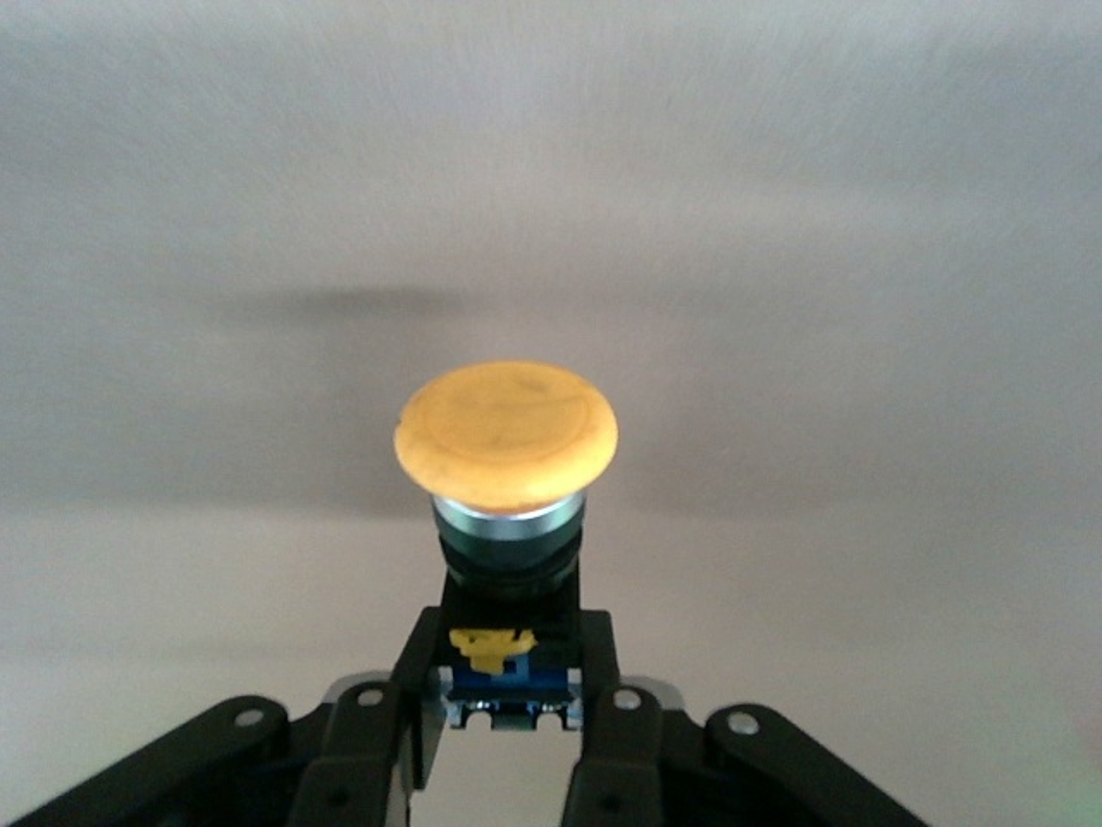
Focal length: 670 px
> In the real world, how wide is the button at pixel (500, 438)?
approx. 3.7 centimeters
